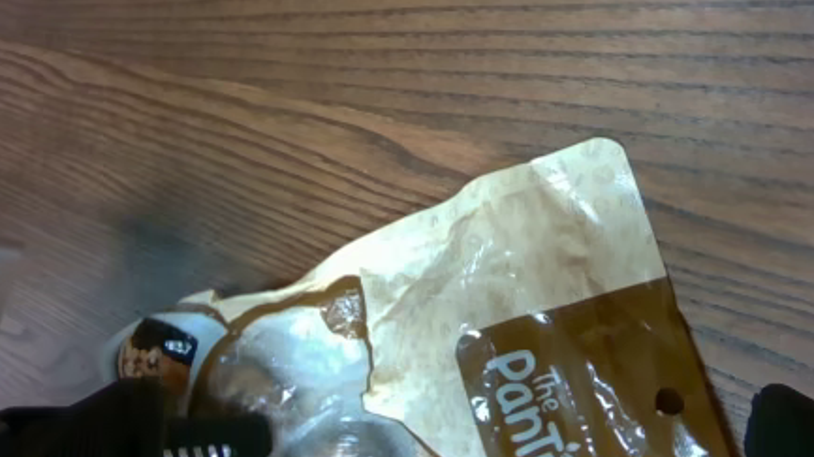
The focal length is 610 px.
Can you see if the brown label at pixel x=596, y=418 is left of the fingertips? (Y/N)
N
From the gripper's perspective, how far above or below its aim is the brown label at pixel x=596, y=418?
0.065 m down
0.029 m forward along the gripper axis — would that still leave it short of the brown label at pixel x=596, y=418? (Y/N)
Y
